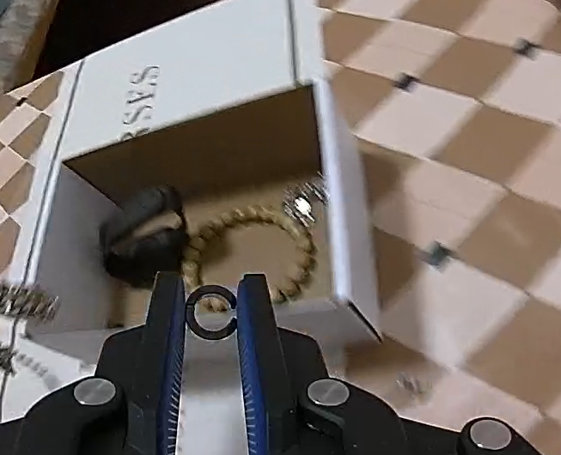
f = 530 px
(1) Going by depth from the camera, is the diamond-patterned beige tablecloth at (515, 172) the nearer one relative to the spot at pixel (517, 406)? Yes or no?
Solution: no
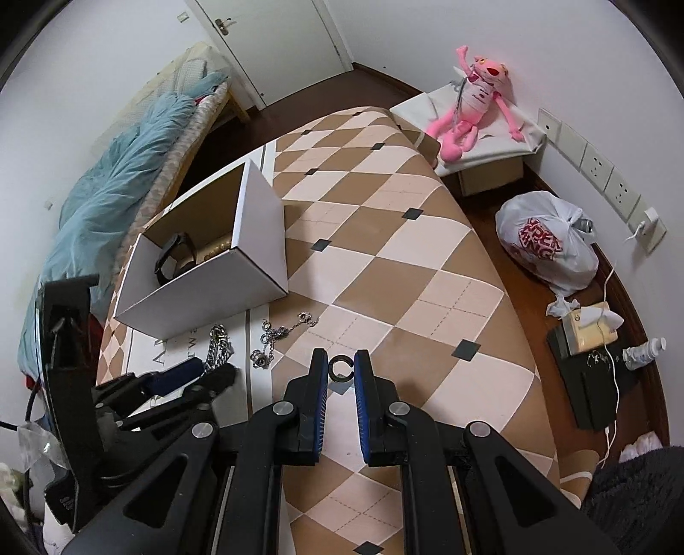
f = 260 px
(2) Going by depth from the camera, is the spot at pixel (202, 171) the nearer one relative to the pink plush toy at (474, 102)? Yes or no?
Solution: no
